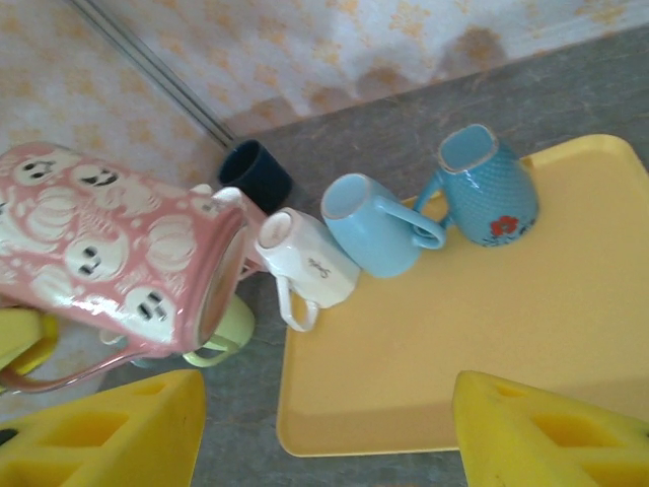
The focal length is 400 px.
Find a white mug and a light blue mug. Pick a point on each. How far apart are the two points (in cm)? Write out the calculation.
White mug: at (300, 253), depth ≈ 40.3 cm
Light blue mug: at (363, 215), depth ≈ 37.9 cm
Difference in the image plane ≈ 7.2 cm
Depth difference = 40.3 - 37.9 = 2.4 cm
Distance = √(difference in the image plane² + depth difference²) = √(7.2² + 2.4²) = 7.6 cm
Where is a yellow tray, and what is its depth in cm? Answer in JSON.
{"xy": [546, 311], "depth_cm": 33.4}
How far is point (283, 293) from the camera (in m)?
0.42
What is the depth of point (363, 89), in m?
0.66
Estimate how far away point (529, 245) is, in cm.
37.3
